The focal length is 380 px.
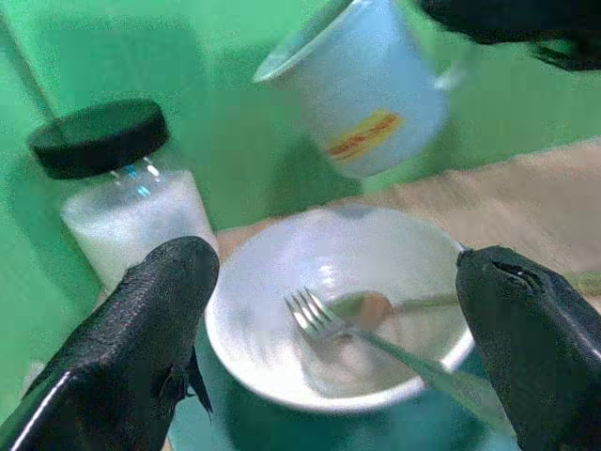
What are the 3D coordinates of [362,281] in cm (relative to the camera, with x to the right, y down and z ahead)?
(4.2, 4.1, 27.6)

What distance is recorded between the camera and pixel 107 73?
0.335 meters

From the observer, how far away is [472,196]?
0.403m

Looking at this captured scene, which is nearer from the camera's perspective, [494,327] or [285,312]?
[494,327]

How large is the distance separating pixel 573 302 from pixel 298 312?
220mm

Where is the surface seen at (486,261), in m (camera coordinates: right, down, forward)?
(0.041, 0.008, 0.086)

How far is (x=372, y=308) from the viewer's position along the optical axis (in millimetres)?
261

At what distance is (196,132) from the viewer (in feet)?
1.220

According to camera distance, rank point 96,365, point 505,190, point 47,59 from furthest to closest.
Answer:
point 505,190 > point 47,59 > point 96,365

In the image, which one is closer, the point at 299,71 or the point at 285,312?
the point at 299,71

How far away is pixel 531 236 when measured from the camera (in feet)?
1.120

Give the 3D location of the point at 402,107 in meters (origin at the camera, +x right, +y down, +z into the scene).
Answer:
(0.052, -0.061, 0.200)

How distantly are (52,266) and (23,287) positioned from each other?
32mm

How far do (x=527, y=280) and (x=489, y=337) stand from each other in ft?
0.060

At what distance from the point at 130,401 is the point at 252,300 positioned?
0.690 feet

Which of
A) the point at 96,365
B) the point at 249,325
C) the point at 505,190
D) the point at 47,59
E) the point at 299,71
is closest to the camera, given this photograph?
the point at 96,365

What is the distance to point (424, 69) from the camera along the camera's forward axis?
0.203 meters

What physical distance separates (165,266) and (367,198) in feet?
1.211

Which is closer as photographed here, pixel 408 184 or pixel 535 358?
pixel 535 358

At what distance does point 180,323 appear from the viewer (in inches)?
3.09

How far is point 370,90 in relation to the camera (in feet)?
0.632

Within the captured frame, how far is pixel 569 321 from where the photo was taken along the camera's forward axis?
6.1 centimetres

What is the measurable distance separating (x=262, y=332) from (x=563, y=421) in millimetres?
214
